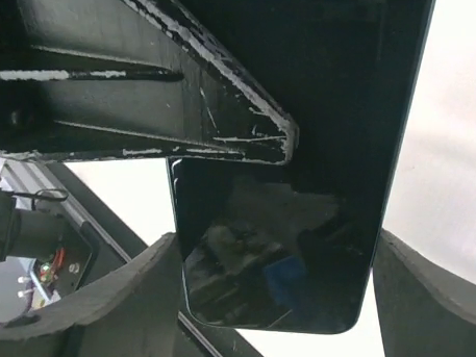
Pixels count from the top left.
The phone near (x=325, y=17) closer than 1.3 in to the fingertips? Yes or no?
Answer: no
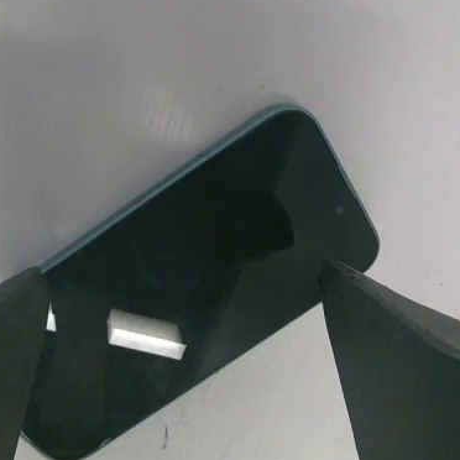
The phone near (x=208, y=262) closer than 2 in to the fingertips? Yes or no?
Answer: yes
